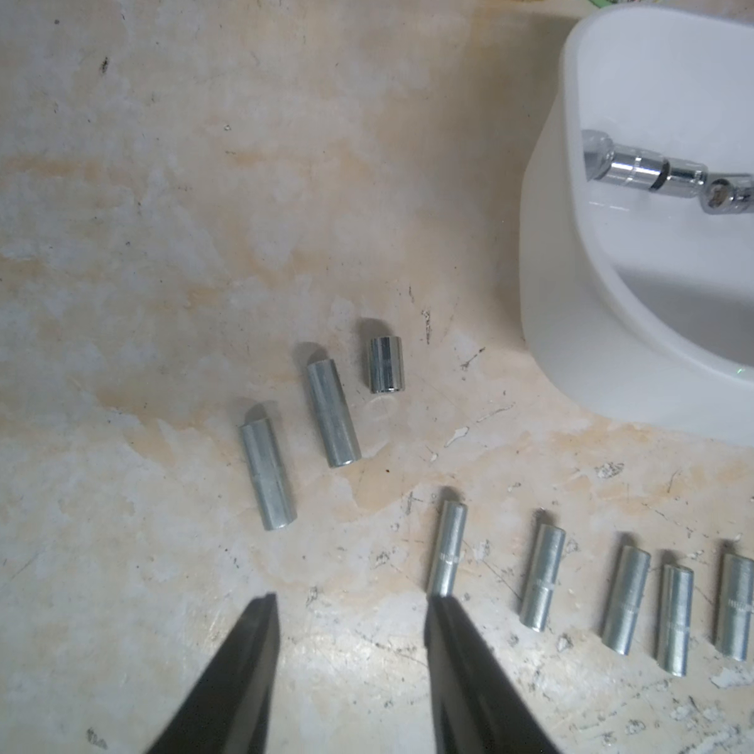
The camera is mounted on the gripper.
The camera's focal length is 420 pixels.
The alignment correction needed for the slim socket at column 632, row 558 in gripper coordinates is 13.3 centimeters right and 8.1 centimeters down.
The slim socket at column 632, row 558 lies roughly 17.8 centimeters from the fingertips.
